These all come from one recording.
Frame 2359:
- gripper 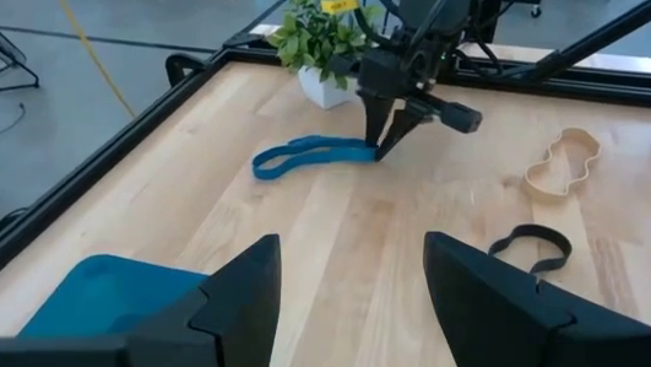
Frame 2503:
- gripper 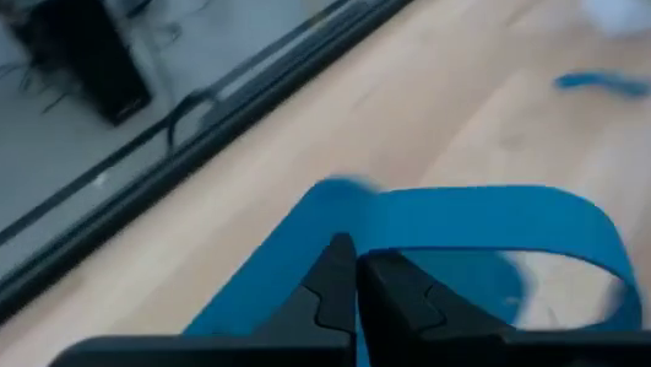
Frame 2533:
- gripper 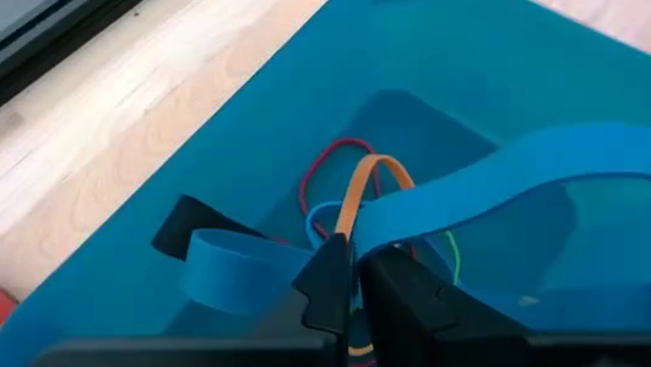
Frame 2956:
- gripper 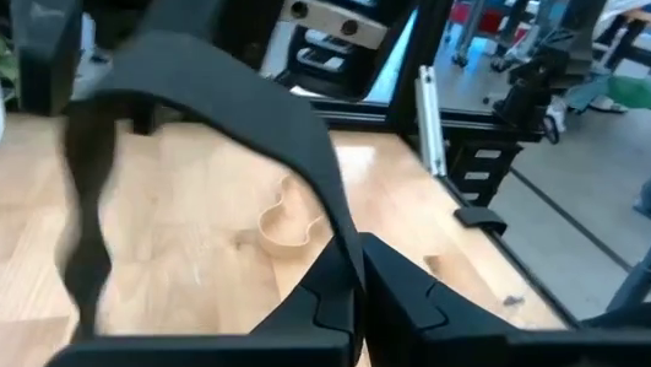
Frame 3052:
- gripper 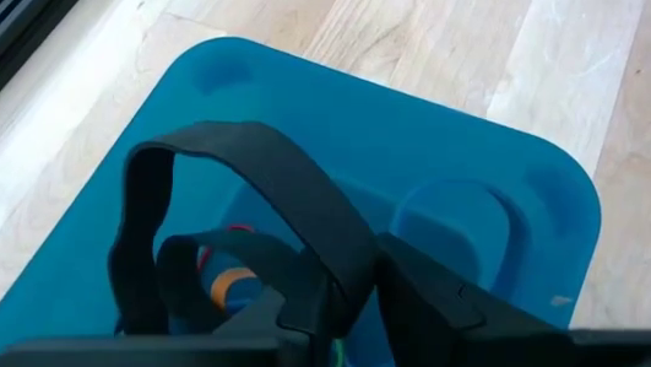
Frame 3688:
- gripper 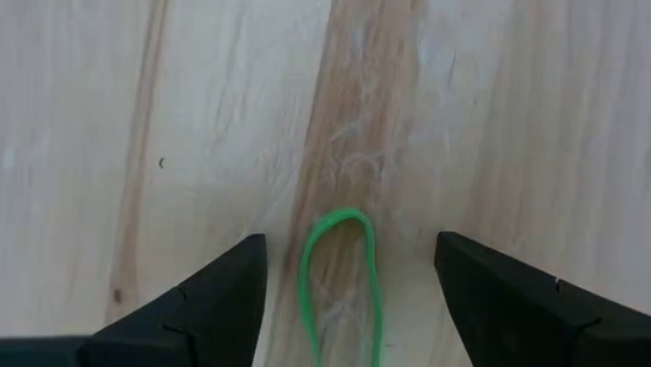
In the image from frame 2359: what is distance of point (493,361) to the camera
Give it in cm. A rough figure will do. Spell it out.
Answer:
eight centimetres
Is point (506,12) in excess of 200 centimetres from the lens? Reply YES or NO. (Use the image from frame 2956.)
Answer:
YES
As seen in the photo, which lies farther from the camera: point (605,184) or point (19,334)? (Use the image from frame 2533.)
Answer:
point (605,184)
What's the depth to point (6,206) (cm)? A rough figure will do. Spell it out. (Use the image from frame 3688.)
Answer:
ten centimetres
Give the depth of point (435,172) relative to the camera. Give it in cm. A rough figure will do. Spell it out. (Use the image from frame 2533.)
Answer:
eighteen centimetres
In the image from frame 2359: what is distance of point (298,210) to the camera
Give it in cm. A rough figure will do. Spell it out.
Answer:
forty-two centimetres
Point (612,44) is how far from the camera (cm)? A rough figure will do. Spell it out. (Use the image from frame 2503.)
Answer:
forty centimetres
